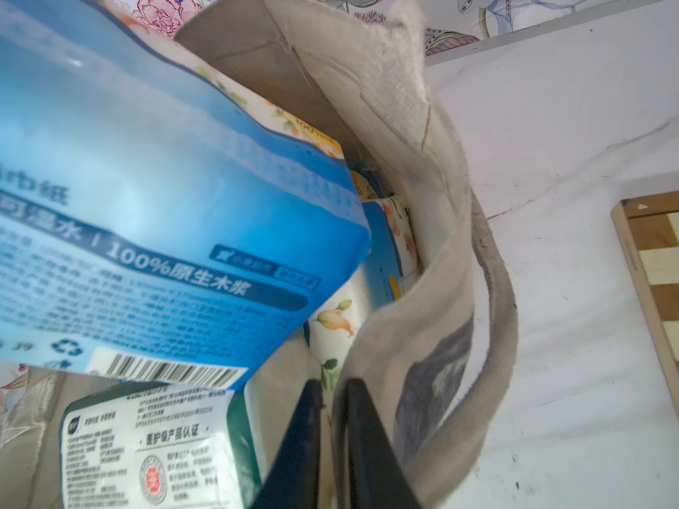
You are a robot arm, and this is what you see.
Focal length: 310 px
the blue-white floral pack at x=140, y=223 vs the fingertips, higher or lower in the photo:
higher
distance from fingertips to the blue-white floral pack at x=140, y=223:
0.072m
